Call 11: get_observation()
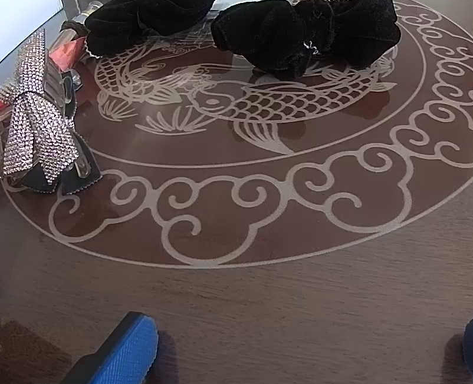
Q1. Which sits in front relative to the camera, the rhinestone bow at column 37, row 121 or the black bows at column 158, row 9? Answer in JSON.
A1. {"estimate": "rhinestone bow"}

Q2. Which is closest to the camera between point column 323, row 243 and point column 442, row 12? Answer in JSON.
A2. {"estimate": "point column 323, row 243"}

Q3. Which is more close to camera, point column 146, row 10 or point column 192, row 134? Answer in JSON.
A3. {"estimate": "point column 192, row 134"}

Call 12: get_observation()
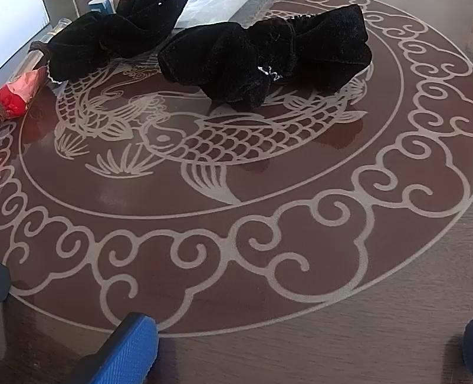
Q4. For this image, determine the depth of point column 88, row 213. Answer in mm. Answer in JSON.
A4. {"estimate_mm": 157}

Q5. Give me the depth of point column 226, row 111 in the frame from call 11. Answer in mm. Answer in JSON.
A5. {"estimate_mm": 186}

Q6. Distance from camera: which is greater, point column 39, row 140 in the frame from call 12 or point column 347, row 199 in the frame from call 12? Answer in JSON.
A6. {"estimate": "point column 39, row 140 in the frame from call 12"}

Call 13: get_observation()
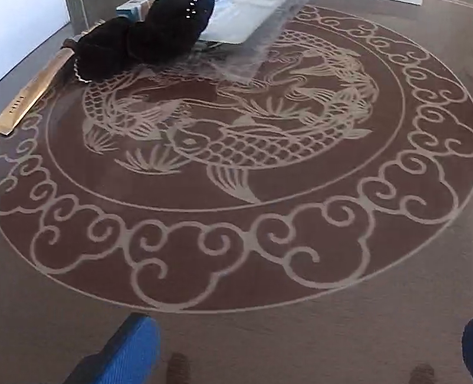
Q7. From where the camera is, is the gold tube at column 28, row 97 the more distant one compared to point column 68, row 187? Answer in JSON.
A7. {"estimate": true}

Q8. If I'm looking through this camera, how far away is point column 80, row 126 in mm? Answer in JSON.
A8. {"estimate_mm": 227}

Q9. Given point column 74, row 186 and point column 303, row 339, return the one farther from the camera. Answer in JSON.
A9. {"estimate": "point column 74, row 186"}

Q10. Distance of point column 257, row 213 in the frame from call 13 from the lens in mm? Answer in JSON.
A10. {"estimate_mm": 164}

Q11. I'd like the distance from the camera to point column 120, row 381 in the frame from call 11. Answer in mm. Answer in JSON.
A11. {"estimate_mm": 86}

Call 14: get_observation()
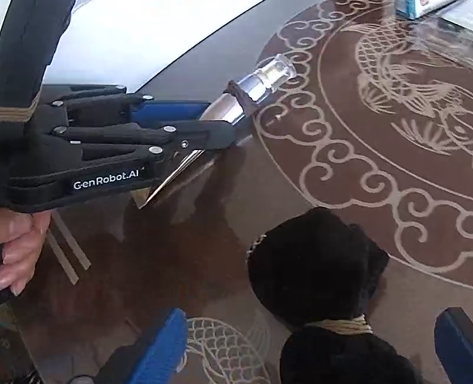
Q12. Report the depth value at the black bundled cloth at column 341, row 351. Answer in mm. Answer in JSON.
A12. {"estimate_mm": 119}

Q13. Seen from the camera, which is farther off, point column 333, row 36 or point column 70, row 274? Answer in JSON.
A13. {"estimate": "point column 333, row 36"}

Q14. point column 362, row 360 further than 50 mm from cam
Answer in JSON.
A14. {"estimate": true}

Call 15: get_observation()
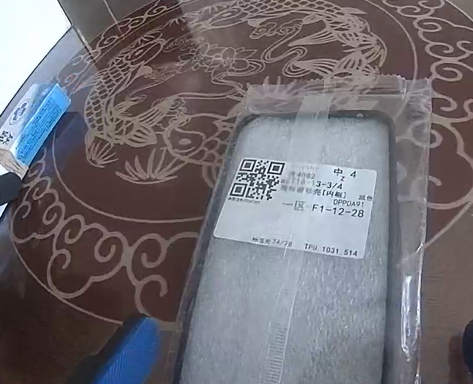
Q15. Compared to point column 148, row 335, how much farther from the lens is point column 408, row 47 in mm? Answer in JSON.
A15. {"estimate_mm": 73}

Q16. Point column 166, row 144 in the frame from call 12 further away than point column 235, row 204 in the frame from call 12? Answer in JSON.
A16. {"estimate": true}

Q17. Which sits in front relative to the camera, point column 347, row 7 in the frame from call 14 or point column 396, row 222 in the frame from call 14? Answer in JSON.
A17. {"estimate": "point column 396, row 222 in the frame from call 14"}

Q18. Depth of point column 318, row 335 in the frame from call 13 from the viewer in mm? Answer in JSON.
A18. {"estimate_mm": 124}

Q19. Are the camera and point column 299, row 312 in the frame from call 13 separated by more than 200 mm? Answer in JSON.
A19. {"estimate": false}

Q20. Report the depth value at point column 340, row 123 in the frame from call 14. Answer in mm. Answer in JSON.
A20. {"estimate_mm": 223}

